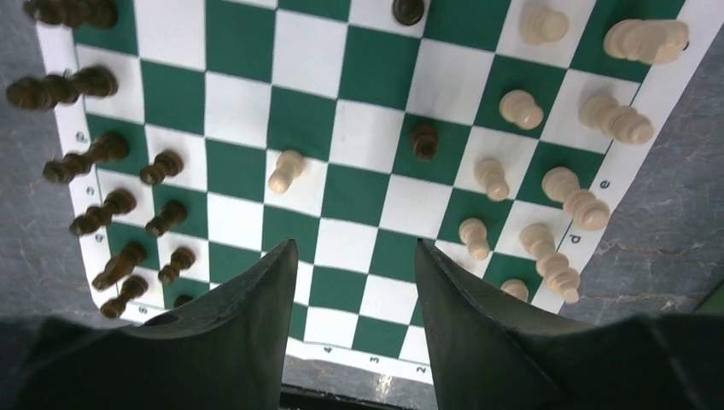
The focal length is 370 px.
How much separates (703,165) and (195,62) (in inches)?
10.96

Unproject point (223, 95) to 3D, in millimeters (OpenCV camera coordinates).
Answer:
(-76, -61, 203)

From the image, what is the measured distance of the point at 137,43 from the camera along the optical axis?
0.196 metres

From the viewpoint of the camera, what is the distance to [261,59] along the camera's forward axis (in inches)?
7.59

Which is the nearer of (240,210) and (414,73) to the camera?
(414,73)

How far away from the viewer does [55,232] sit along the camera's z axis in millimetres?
262

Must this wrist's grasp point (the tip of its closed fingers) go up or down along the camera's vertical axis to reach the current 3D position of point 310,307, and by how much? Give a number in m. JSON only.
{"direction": "down", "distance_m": 0.057}

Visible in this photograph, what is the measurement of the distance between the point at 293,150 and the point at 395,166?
60mm

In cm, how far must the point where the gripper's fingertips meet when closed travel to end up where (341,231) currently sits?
8.7

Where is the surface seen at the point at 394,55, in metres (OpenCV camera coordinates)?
(0.017, -0.076, 0.185)

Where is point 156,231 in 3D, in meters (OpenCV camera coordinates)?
(-0.122, 0.016, 0.220)

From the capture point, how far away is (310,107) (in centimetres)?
20.1

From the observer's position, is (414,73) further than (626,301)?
No

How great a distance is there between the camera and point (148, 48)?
0.643 feet

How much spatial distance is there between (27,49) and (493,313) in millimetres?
273

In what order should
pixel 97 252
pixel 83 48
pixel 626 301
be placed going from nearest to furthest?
pixel 83 48, pixel 626 301, pixel 97 252

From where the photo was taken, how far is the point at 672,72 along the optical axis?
0.176 meters

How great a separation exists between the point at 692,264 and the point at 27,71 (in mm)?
412

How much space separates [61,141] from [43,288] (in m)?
0.138

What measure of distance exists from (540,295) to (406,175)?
125mm

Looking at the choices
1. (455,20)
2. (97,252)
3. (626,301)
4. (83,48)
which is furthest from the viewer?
(97,252)

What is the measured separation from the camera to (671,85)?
0.179 metres

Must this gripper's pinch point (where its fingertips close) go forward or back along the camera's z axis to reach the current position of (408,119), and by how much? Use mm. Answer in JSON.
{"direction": "forward", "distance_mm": 50}

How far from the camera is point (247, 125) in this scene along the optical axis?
0.210 m

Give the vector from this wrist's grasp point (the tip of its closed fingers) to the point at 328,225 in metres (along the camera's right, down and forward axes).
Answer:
(-0.018, -0.005, 0.085)

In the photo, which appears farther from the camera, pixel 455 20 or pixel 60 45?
pixel 60 45

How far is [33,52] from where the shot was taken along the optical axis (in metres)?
0.205
